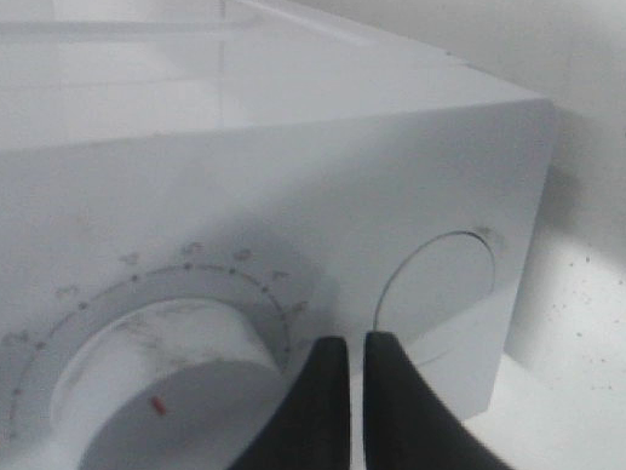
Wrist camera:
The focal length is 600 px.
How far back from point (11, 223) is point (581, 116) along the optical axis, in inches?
2.4 inches.
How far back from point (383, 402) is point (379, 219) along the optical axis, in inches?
0.9 inches.
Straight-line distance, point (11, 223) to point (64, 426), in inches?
1.2 inches.
